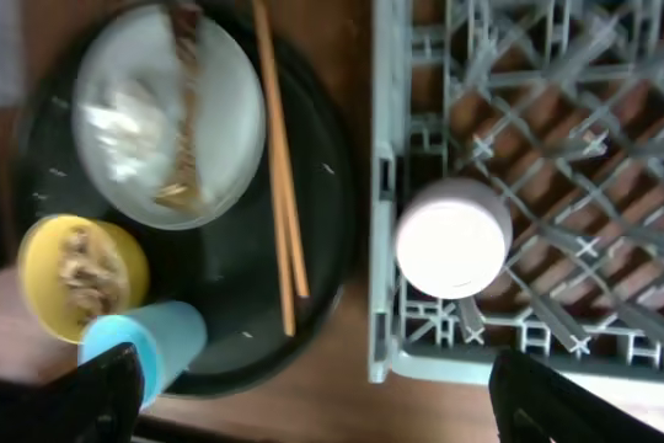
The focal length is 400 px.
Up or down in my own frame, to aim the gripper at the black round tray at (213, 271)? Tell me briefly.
Go down.

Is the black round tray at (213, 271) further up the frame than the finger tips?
Yes.

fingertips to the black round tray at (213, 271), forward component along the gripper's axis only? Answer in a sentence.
Only counting the approach direction, the black round tray at (213, 271) is forward of the fingertip plane by 248 mm.

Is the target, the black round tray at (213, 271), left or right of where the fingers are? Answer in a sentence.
In the photo, the black round tray at (213, 271) is found to the left of the gripper.

